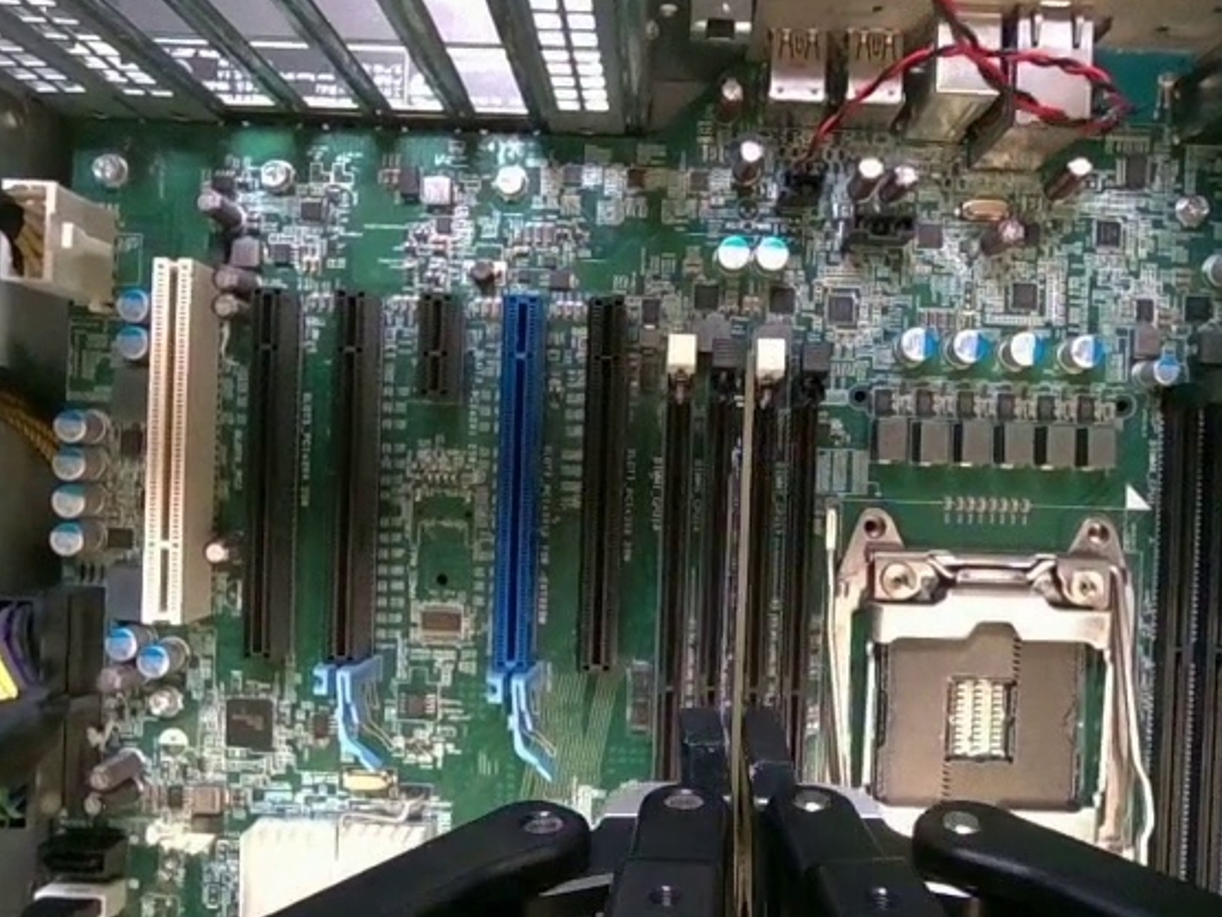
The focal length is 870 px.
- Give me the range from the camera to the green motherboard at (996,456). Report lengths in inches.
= 8.3
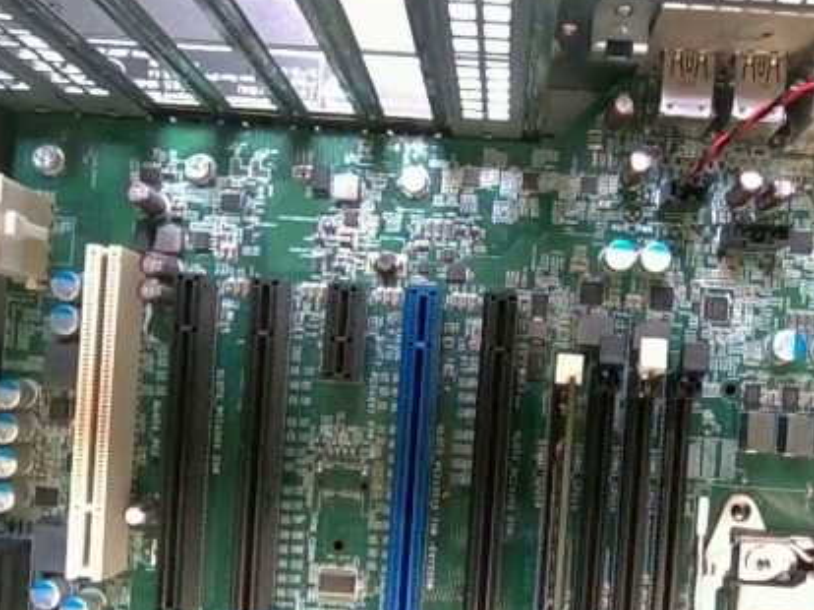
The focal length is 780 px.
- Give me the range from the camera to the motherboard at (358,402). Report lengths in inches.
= 8.2
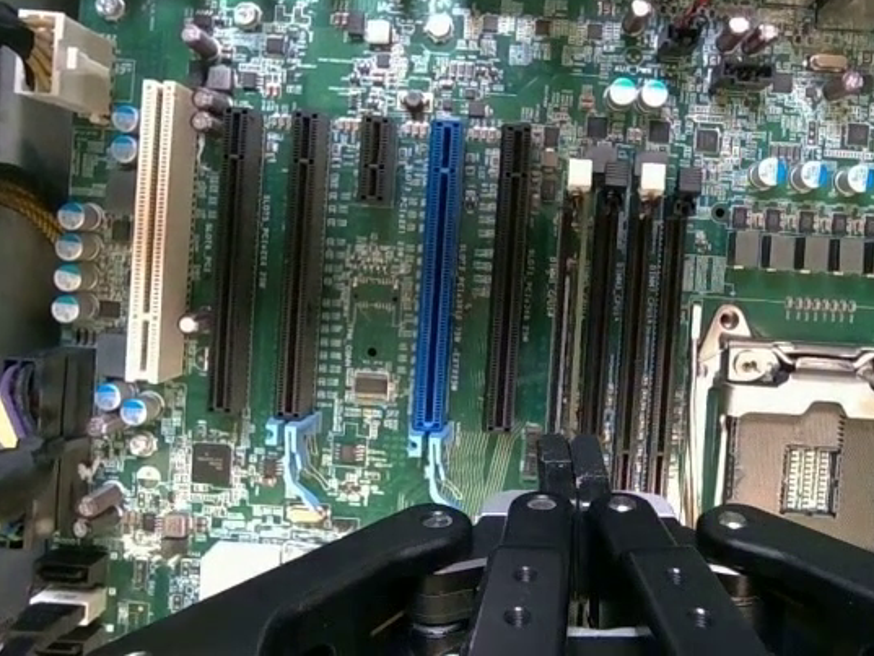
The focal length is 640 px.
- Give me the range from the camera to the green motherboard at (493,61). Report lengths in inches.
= 7.6
